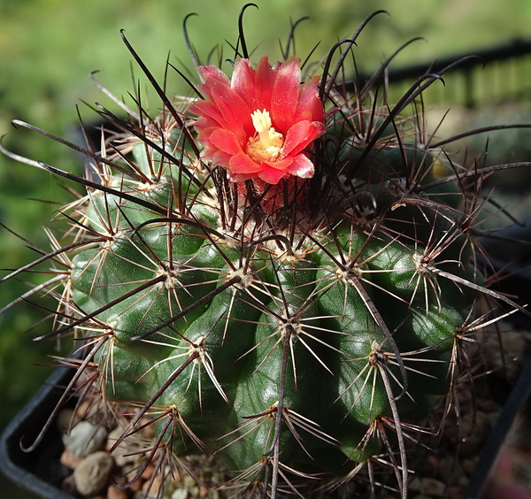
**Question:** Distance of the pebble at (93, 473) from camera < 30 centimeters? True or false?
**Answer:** True.

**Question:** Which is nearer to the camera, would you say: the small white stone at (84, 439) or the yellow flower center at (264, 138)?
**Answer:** The yellow flower center is closest.

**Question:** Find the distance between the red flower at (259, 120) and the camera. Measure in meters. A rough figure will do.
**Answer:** The red flower at (259, 120) sits about 0.15 meters away.

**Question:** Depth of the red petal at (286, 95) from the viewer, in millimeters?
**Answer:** Looks like 153 millimeters.

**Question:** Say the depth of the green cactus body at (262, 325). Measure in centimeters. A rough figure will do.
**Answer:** Looks like 16 centimeters.

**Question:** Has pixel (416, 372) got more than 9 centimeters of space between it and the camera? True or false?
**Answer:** True.

